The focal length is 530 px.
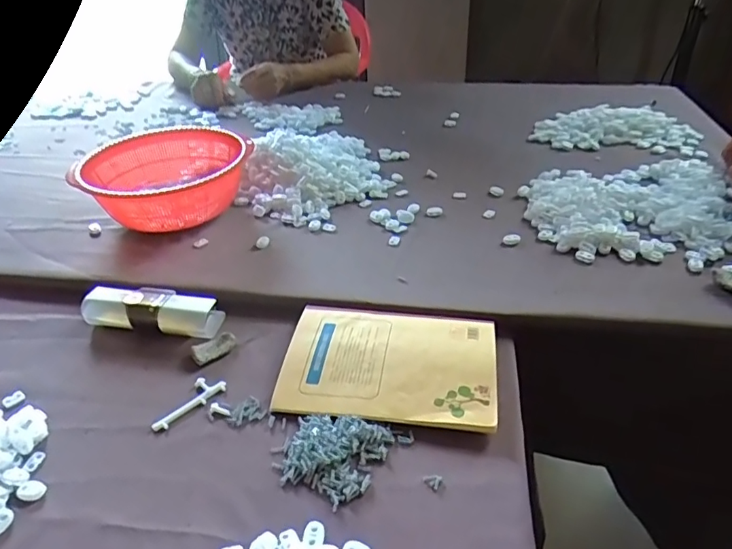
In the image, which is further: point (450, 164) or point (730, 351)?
point (450, 164)

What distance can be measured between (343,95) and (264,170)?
22.11 inches

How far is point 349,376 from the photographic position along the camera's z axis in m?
0.52

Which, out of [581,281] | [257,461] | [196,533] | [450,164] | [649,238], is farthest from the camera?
[450,164]

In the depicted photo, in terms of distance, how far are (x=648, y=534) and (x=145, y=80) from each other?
159.8cm

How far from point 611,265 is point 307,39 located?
1194 mm

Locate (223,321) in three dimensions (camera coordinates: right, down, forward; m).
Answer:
(-0.166, 0.055, 0.617)

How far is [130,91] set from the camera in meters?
1.44

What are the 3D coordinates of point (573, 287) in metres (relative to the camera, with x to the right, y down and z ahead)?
(0.245, 0.015, 0.623)

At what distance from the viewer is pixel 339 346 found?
21.62 inches

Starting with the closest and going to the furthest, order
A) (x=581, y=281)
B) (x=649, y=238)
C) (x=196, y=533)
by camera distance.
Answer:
(x=196, y=533) → (x=581, y=281) → (x=649, y=238)

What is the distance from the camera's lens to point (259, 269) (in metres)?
0.70

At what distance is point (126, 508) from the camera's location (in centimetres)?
42.9

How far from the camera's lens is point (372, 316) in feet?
1.92

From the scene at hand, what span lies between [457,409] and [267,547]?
0.644 feet

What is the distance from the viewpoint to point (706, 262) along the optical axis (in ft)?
2.12

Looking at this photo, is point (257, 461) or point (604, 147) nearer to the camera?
point (257, 461)

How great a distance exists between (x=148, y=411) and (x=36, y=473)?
0.10 m

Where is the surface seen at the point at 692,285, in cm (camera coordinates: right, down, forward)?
(37.5, 1.3, 60.9)

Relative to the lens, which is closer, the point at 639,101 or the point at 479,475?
the point at 479,475

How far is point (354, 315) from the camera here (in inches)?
23.23

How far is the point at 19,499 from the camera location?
0.44m

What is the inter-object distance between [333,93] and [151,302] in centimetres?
90.6
